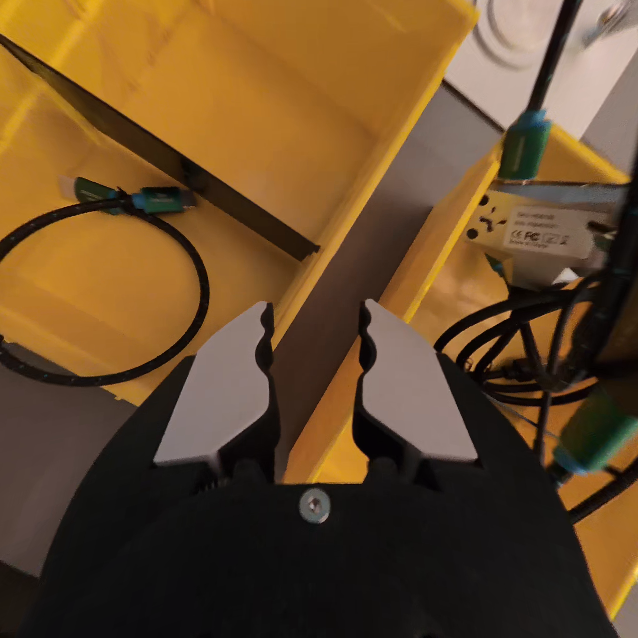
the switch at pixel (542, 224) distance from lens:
0.153 m
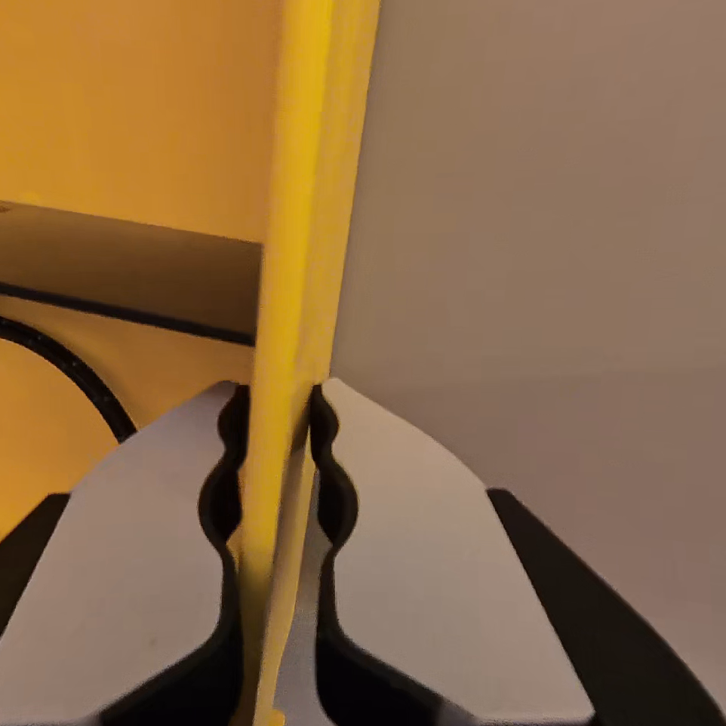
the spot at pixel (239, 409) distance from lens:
0.115 m
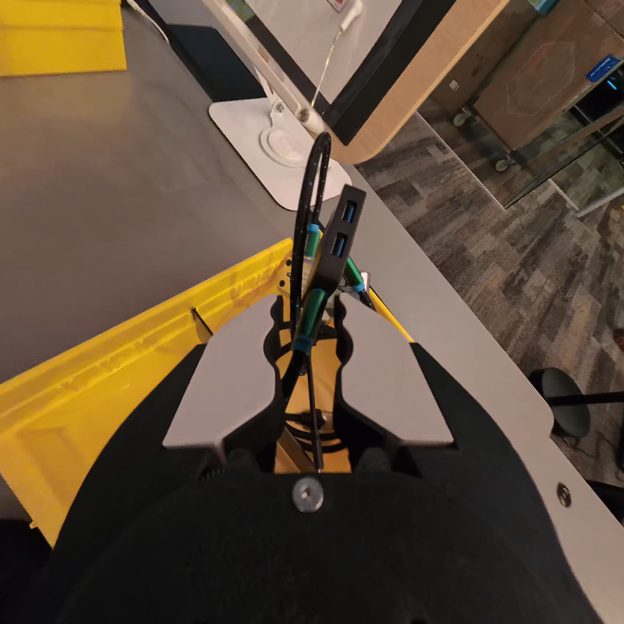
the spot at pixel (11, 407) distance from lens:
0.159 m
